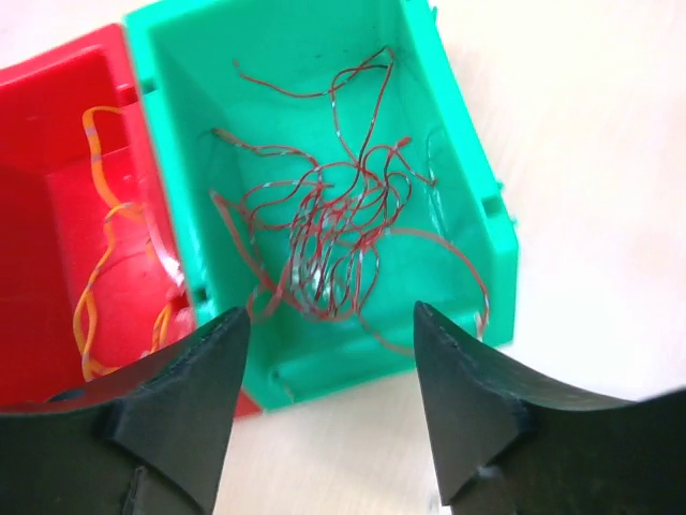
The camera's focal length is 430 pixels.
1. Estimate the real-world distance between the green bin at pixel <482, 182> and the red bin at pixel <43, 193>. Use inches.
9.9 in
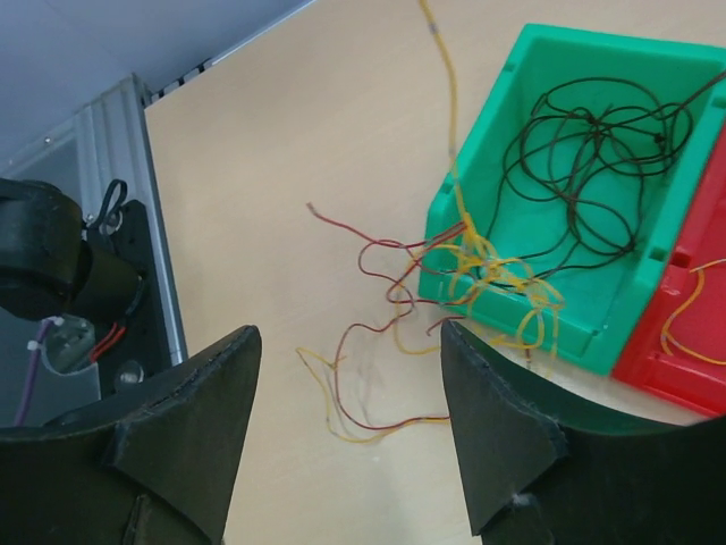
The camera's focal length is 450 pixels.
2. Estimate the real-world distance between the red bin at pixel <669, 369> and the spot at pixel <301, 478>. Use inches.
9.5 in
